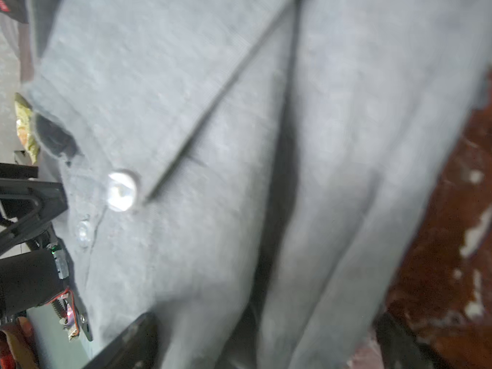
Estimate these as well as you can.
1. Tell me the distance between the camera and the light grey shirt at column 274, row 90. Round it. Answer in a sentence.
It's about 7 centimetres away.
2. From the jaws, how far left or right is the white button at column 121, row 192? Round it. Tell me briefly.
Probably 5 centimetres to the left.
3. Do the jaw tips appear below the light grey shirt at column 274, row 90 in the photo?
Yes.
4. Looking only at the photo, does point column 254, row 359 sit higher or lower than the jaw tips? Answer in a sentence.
Point column 254, row 359 is lower in the photo.
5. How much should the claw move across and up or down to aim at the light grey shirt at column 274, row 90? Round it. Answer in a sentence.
Adjust 0 centimetres to the right and 8 centimetres up.
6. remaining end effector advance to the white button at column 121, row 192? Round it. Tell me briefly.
Around 1 centimetre forward.
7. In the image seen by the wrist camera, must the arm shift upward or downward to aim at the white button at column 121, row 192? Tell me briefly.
In the picture, up.
